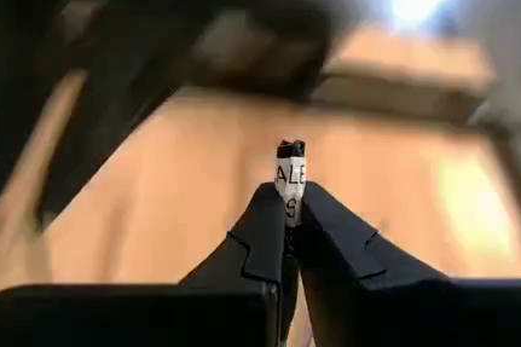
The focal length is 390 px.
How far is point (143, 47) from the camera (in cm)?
13.4
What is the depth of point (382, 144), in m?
0.436
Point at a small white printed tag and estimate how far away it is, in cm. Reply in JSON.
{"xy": [289, 178], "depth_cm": 9.5}
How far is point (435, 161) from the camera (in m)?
0.434
